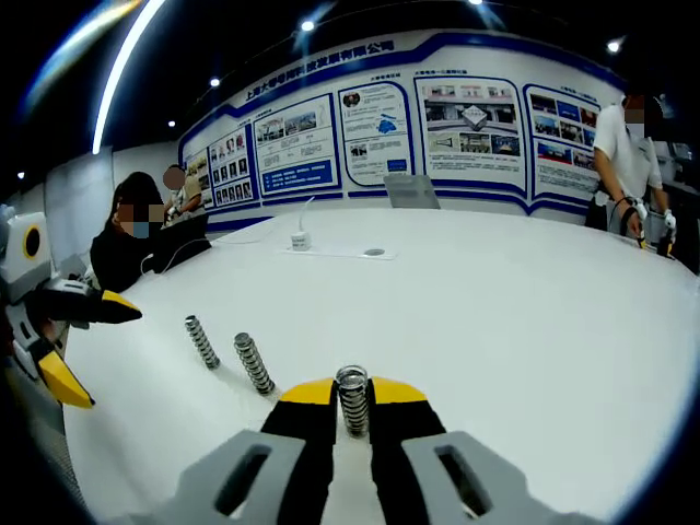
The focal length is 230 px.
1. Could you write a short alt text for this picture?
A robot gripper with yellow tips holds a metal spring above a white table while people work in the background.
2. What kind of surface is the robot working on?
A large white tabletop
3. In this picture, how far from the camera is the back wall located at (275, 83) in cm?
197.5 cm
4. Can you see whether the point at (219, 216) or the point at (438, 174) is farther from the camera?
the point at (219, 216)
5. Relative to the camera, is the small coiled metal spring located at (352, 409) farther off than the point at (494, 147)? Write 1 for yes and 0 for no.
0
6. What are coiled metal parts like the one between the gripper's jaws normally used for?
Storing energy or absorbing shock
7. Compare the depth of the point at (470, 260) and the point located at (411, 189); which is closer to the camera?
the point at (470, 260)
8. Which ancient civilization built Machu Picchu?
The Inca
